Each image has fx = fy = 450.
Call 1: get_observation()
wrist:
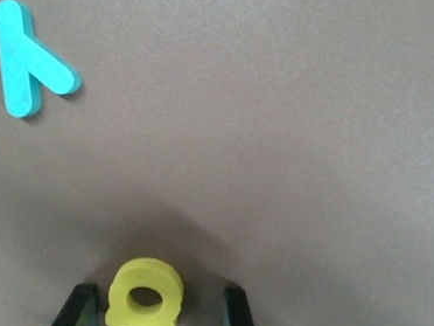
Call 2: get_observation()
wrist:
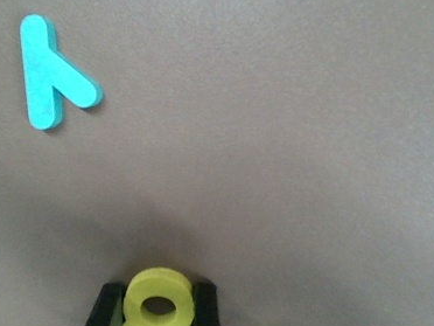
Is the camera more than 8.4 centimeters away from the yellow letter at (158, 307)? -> Yes
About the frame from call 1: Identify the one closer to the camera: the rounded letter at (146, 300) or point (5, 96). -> Point (5, 96)
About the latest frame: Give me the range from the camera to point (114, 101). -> 14.7 centimeters
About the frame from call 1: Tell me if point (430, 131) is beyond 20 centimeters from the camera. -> No
